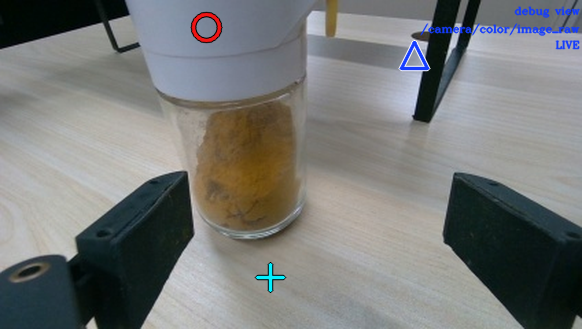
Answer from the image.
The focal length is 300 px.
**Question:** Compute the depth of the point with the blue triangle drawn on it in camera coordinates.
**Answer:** approximately 317mm

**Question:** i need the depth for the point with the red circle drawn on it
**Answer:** approximately 81mm

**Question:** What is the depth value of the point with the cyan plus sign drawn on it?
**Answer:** approximately 130mm

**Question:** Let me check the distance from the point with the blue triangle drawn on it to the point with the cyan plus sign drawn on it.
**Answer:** approximately 288mm

